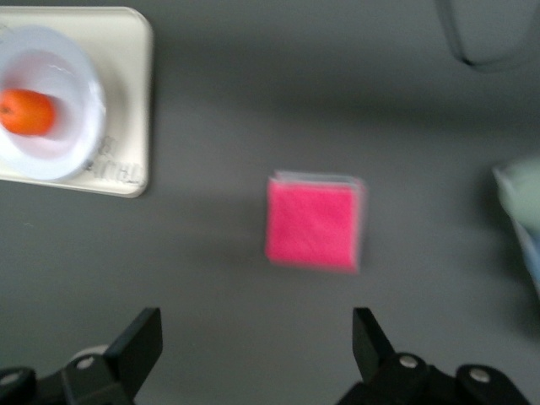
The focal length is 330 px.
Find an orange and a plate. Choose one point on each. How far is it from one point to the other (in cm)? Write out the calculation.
Orange: pixel (27, 110), depth ≈ 47.1 cm
Plate: pixel (42, 61), depth ≈ 49.9 cm
Difference across the image ≈ 8.4 cm
Depth difference = 49.9 - 47.1 = 2.8 cm
Distance = sqrt(difference across the image^2 + depth difference^2) = sqrt(8.4^2 + 2.8^2) = 8.9 cm
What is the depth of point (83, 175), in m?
0.520
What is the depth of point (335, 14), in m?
0.415
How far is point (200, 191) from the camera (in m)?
0.484
